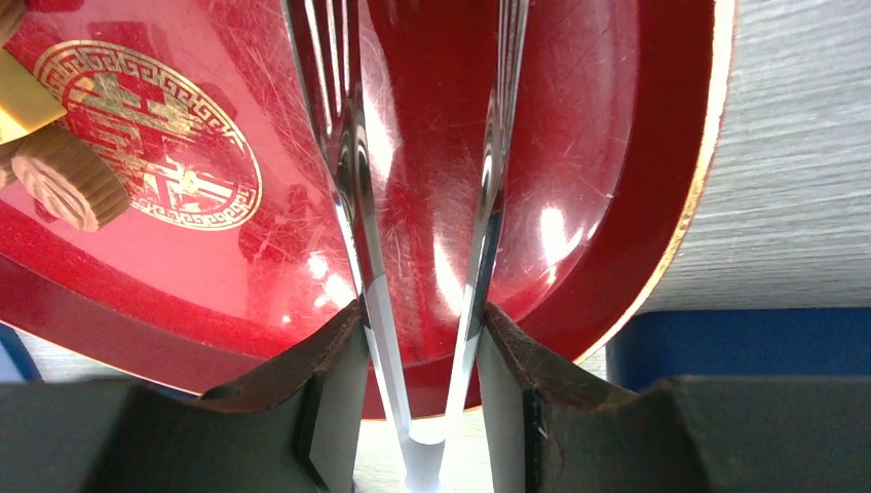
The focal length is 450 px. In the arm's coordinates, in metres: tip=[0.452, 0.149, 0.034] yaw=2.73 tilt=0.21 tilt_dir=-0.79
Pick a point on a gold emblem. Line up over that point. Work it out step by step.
Gold emblem: at (152, 123)
Where the gripper would land: (431, 267)
Gap right in the picture ≈ -0.085 m
Gap up in the picture ≈ 0.051 m
Picture right, in the arm's axes = (cos(yaw), sin(yaw)) = (cos(2.73), sin(2.73)) = (-0.916, 0.400)
Picture up, in the arm's axes = (-sin(yaw), cos(yaw)) = (-0.400, -0.916)
Move = gap right × picture right + gap up × picture up = -0.085 × (-0.916, 0.400) + 0.051 × (-0.400, -0.916) = (0.057, -0.081) m
Goal = tip + move = (0.452, 0.149) + (0.057, -0.081) = (0.509, 0.068) m
Distance to move = √(0.057² + (-0.081)²) = 0.099 m
Lined up to begin with (within 0.02 m)? 0.099 ≥ 0.02, so no
